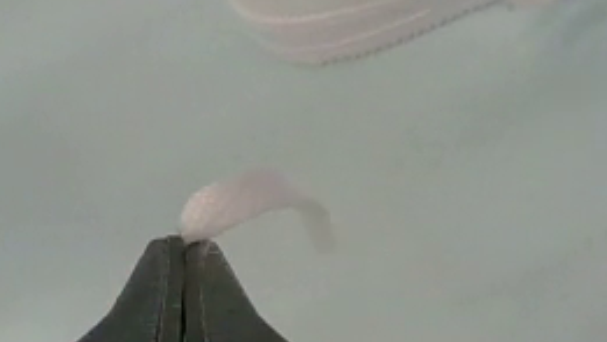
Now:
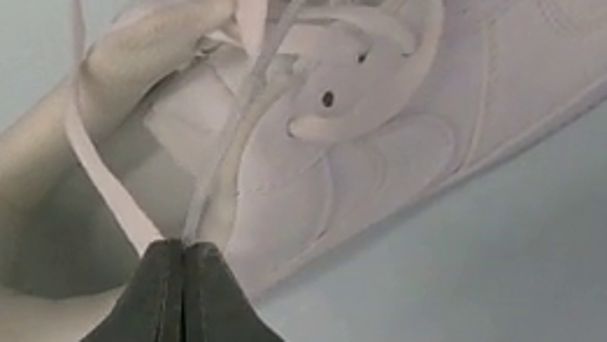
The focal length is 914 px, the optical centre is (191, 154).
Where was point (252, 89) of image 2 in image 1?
moved
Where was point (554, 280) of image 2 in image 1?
out of view
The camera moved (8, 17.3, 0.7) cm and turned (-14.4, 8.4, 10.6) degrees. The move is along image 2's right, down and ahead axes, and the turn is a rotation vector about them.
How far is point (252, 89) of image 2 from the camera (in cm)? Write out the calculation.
In image 1: it moved, so can't triangulate
Depth: about 21.0 cm
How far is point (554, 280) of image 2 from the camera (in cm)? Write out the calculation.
In image 1: out of view, so can't triangulate
Depth: about 28.8 cm
